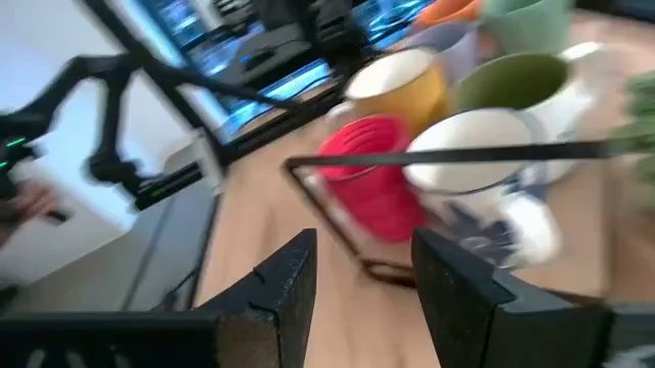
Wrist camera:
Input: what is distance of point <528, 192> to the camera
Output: 18 centimetres.
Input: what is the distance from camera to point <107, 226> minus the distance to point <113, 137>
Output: 227 centimetres.
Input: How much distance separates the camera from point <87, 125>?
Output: 306 centimetres.
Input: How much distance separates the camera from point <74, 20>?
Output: 275 centimetres.
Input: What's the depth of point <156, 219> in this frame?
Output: 297 centimetres.
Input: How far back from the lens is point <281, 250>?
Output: 9 centimetres.
